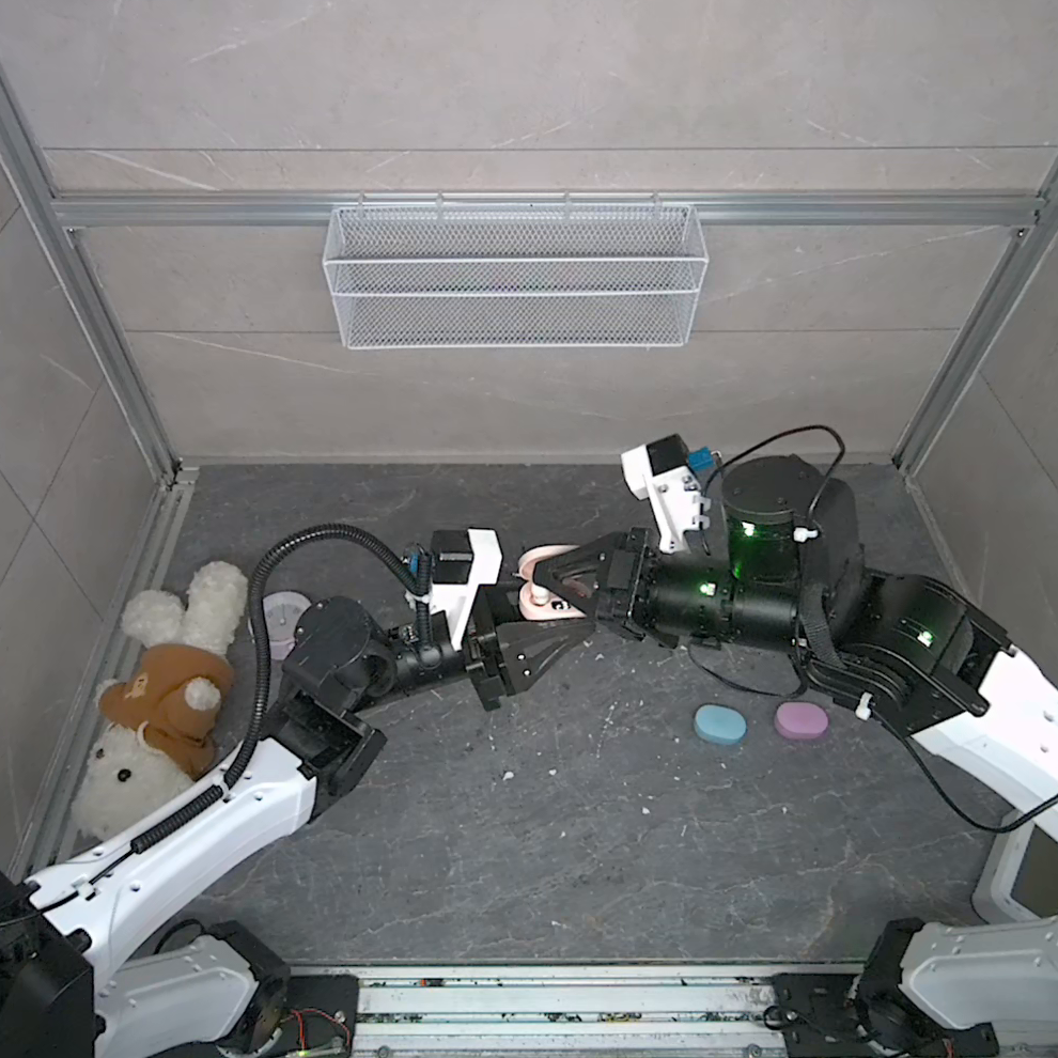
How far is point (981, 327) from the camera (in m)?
1.05
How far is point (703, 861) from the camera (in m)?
0.85
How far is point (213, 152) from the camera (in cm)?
89.7
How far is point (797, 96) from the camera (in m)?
0.85
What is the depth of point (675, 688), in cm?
98.6
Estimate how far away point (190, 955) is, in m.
0.60
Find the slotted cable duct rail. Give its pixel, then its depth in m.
(572, 1048), 0.741 m
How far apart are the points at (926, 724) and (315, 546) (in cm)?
36.8
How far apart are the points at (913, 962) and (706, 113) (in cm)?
85.9
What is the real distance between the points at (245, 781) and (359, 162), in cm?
70.7
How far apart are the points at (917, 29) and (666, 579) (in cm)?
70.3
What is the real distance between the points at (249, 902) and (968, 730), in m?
0.72
